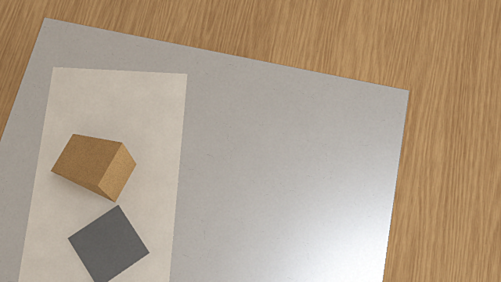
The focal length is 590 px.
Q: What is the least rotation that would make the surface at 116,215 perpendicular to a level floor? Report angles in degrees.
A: 90 deg
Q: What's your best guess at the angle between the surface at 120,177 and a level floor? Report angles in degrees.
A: 90 deg
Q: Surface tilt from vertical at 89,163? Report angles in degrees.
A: 45 deg
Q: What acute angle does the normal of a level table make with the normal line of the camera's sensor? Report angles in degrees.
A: 17 deg
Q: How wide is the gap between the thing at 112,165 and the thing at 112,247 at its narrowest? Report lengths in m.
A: 0.007m
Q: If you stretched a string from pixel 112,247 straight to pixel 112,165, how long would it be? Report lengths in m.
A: 0.165m
